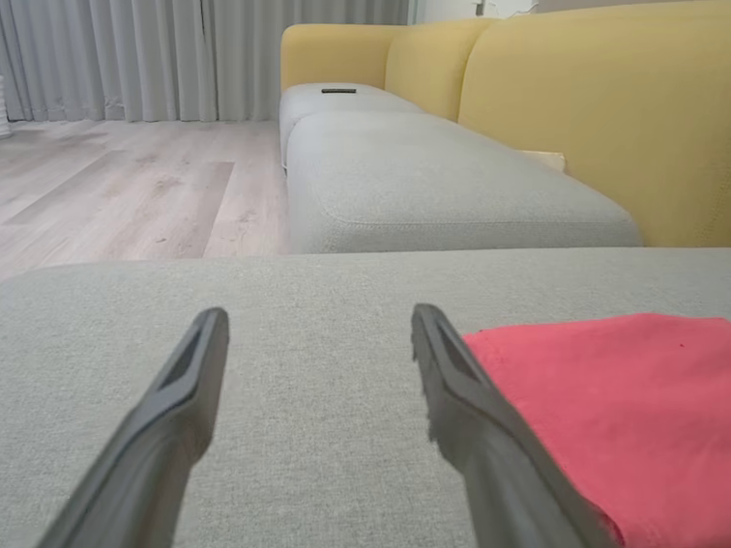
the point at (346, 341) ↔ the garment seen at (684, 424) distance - 0.20m.
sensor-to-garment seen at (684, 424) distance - 0.26m.
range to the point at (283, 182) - 2.12m.
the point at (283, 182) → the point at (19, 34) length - 2.74m.
